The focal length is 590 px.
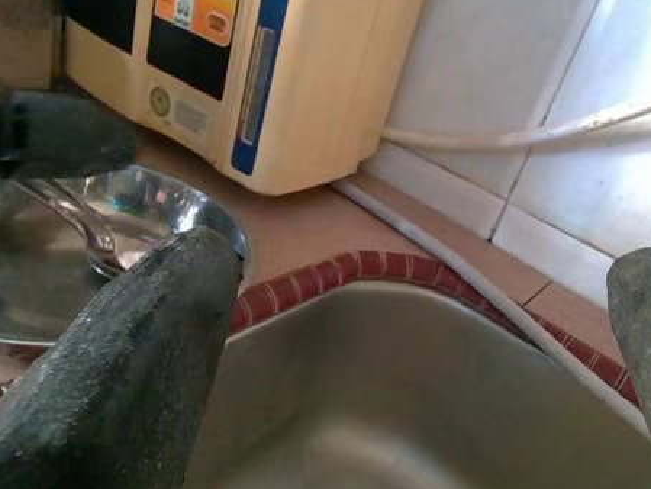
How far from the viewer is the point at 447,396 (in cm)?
39.7

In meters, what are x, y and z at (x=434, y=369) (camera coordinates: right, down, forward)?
(0.076, 0.087, 0.397)

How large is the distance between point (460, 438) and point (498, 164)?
0.206m

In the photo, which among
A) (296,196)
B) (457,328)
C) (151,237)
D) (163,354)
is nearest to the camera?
(163,354)

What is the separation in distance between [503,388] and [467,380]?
0.026 metres

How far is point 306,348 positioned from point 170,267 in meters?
0.290

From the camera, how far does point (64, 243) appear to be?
304 mm

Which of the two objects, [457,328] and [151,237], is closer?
[151,237]

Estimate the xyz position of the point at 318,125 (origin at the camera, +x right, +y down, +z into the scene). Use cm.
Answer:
(-0.5, -7.7, 37.1)

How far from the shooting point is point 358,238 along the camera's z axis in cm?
40.3

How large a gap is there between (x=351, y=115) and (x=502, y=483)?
0.900 ft

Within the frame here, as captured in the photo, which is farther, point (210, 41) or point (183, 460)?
point (210, 41)

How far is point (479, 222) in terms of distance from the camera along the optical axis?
0.456 m

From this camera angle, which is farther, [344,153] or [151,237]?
[344,153]

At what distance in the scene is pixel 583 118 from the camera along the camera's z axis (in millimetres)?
381

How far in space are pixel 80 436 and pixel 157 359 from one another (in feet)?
0.042

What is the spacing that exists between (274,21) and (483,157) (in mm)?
202

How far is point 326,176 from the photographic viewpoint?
41.0 cm

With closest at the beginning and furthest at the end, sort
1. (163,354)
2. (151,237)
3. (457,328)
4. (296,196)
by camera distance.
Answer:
(163,354) → (151,237) → (457,328) → (296,196)

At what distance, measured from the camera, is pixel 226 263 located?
3.59 inches

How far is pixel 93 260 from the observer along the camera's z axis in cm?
29.9

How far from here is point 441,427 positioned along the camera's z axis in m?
0.406

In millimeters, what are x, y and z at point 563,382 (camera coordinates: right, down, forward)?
(145, 84, 340)
